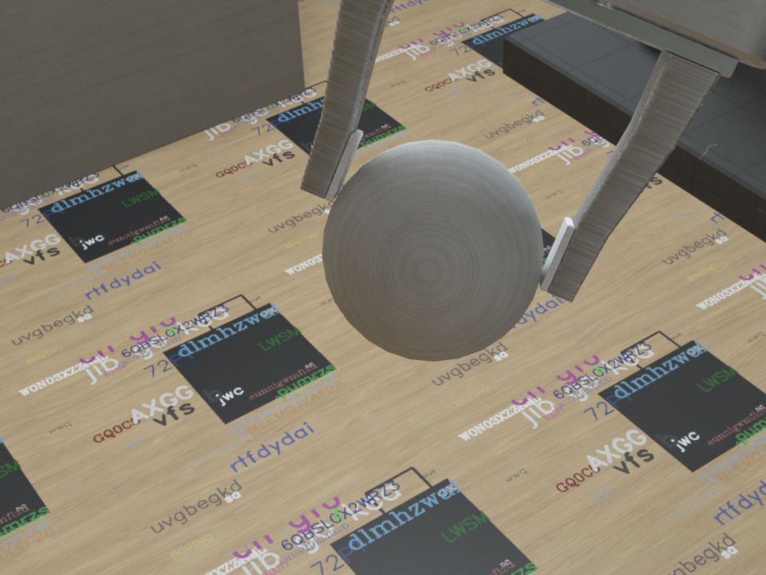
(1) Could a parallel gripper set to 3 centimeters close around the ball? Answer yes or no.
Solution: No
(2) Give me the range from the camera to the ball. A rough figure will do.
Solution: 38 centimeters
